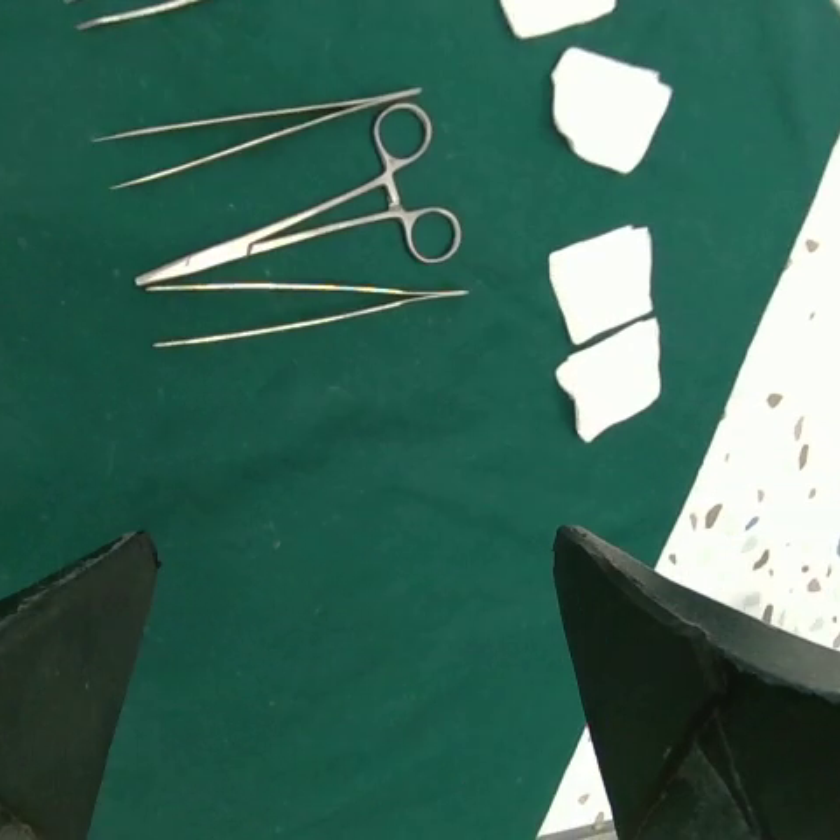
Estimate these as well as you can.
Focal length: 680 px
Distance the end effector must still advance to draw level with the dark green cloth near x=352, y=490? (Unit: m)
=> Around 0.097 m.
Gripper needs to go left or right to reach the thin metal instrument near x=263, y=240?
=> Left.
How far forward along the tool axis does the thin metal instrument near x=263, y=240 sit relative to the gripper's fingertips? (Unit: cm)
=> Around 14.8 cm.
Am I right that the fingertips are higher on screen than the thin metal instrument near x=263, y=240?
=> No.
